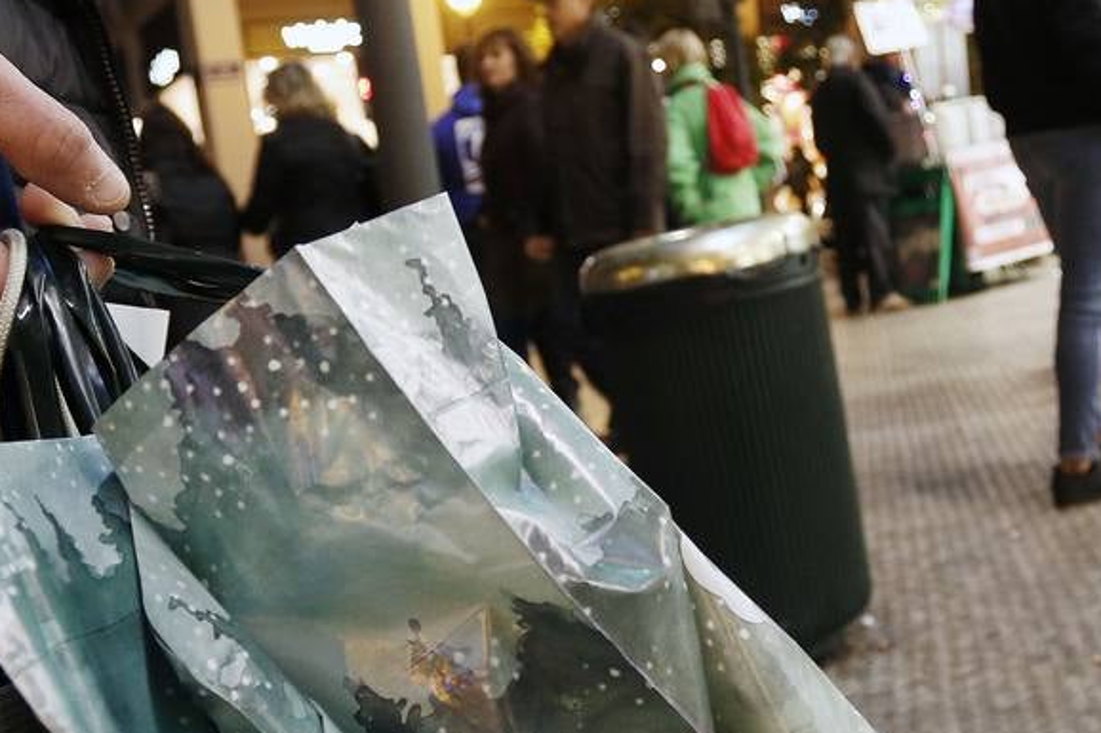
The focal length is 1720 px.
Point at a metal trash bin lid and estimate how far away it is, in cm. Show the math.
Location: (698, 254)
Opposite edges: (580, 277), (816, 231)
Span in the image = √((816 - 580)² + (277 - 231)²) = 240 px
Real span ≈ 44.6 cm
Distance = focal length × real span / span in the image = 1720 × 44.6 / 240 = 319.6 cm
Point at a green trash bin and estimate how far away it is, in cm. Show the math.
Location: (740, 410)
Opposite edges: (671, 237), (829, 648)
Span in the image = √((829 - 671)² + (648 - 237)²) = 440 px
Real span ≈ 82.9 cm
Distance = focal length × real span / span in the image = 1720 × 82.9 / 440 = 324.1 cm
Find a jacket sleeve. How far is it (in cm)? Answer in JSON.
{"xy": [1092, 6], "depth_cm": 395.4}
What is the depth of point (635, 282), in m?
3.17
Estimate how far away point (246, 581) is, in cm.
113.7
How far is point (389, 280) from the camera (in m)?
1.17
